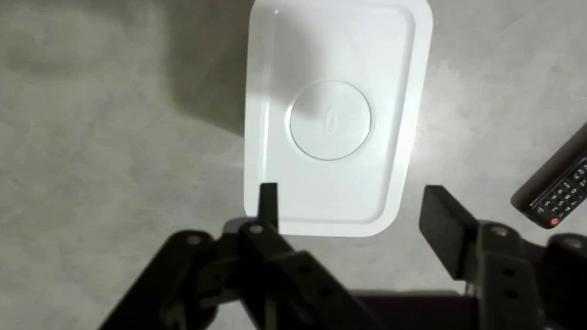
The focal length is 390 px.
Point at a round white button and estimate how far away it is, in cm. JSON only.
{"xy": [330, 118], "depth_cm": 23.6}
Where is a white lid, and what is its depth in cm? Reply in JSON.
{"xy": [337, 52], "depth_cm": 22.1}
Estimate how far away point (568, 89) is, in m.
0.40
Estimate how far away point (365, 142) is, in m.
0.24
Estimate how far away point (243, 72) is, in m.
0.39
